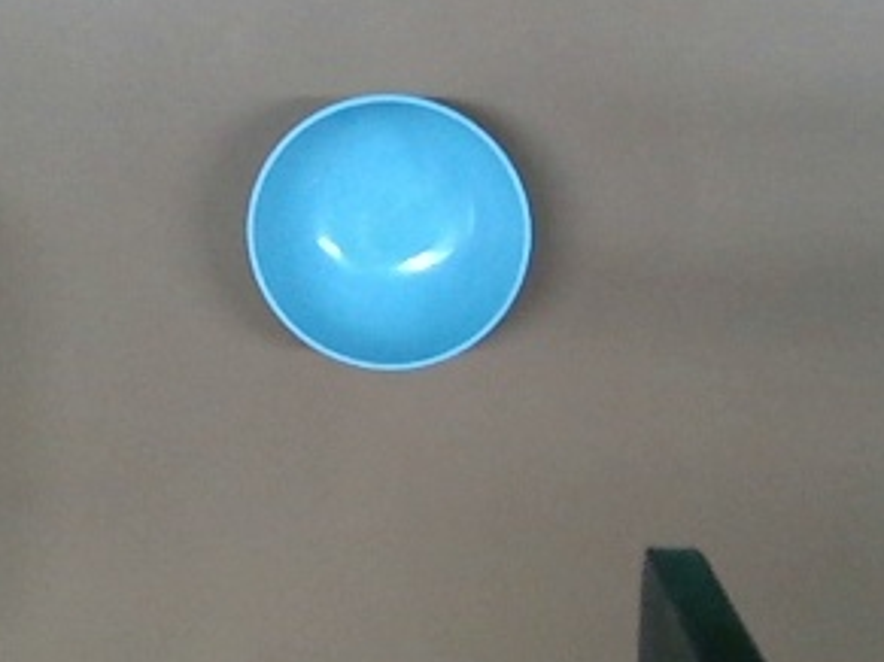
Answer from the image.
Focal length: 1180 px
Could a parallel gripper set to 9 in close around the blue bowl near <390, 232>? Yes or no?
Yes.
